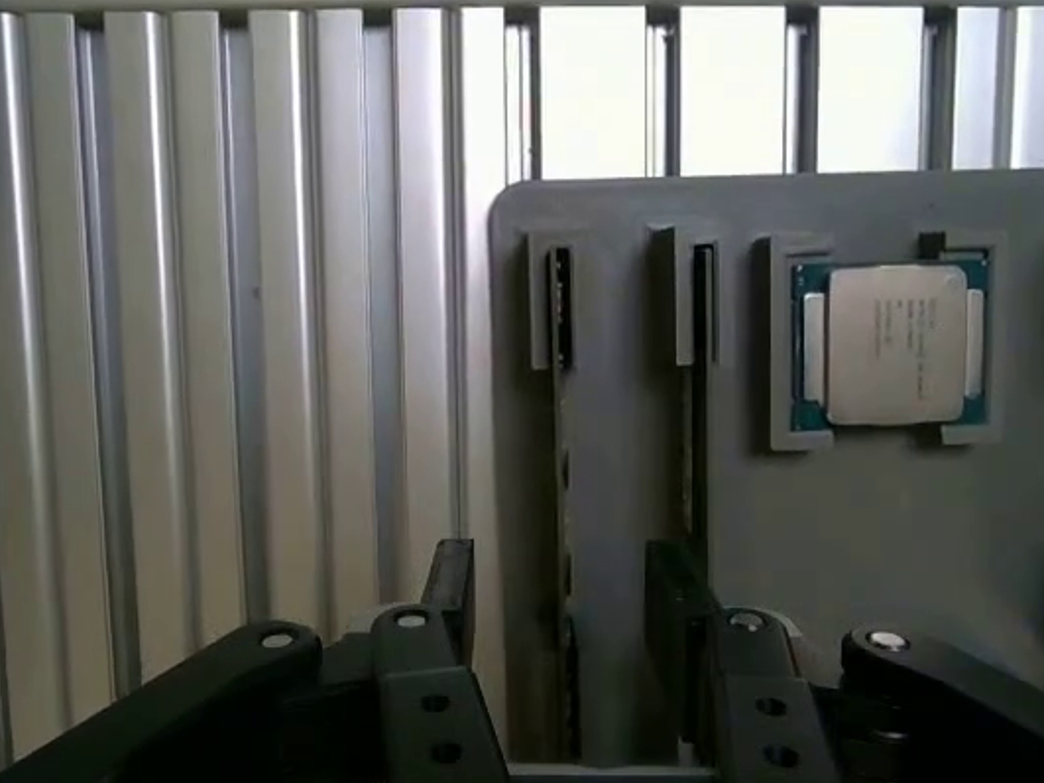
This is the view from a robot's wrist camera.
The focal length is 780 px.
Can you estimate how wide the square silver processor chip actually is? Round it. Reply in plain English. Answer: Probably around 4 cm.
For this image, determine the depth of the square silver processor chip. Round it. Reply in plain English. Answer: About 20 cm.
